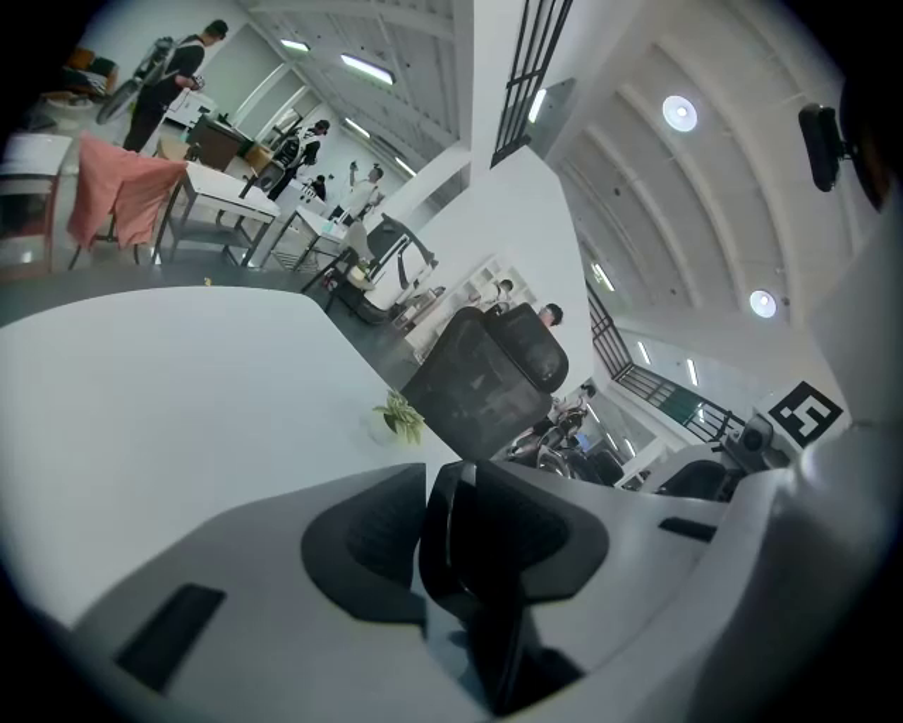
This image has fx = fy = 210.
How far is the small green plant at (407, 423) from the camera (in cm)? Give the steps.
Real size ≈ 7.4 cm
Endpoints: (387, 402), (420, 437)
Size in pixels = √((420 - 387)² + (437 - 402)²) = 48 px
Distance = focal length · real size / size in pixels = 210 · 7.4 / 48 = 32.4 cm
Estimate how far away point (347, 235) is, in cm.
154.5
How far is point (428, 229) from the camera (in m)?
3.128
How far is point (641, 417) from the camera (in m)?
3.707
